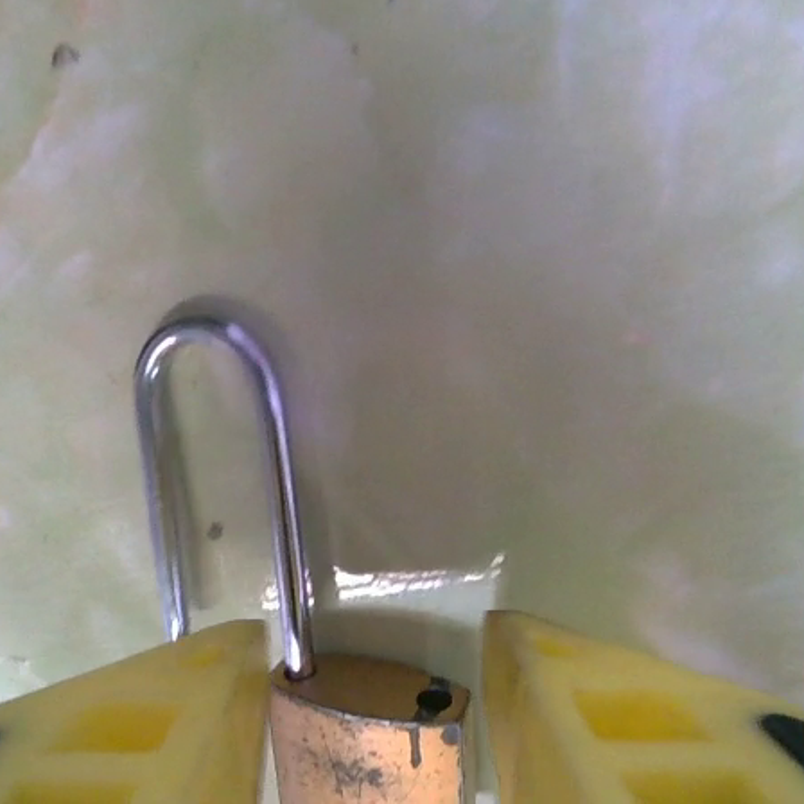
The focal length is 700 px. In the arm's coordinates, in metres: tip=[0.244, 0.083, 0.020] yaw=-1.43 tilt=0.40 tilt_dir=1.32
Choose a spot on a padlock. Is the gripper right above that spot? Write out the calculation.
Padlock: at (359, 742)
Going straight down, the gripper lands at: (400, 605)
Offset right in the picture: about -0.001 m
Offset up in the picture: about -0.012 m
Picture right, in the arm's axes = (cos(yaw), sin(yaw)) = (cos(-1.43), sin(-1.43)) = (0.140, -0.990)
Picture up, in the arm's axes = (-sin(yaw), cos(yaw)) = (0.990, 0.140)
Move = offset right * picture right + offset up * picture up = -0.001 * (0.140, -0.990) + (-0.012) * (0.990, 0.140) = (-0.012, -0.001) m
New position = tip + move = (0.244, 0.083) + (-0.012, -0.001) = (0.232, 0.082) m
Distance to move = sqrt((-0.012)^2 + (-0.001)^2) = 0.012 m
Lined up (within 0.02 m)? 0.012 < 0.02, so yes
